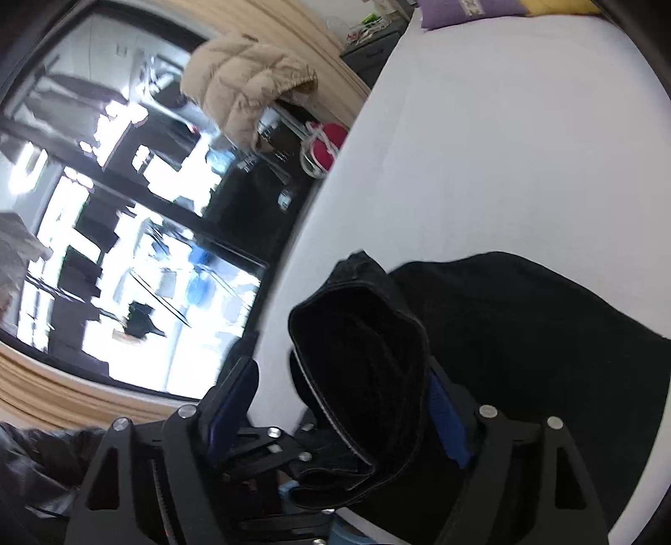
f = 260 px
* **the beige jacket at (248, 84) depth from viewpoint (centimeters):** 81
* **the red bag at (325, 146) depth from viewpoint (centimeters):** 122
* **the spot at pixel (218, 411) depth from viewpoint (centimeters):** 8
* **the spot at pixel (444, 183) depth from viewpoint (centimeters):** 29
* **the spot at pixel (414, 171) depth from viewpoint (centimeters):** 33
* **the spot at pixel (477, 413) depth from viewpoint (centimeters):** 7
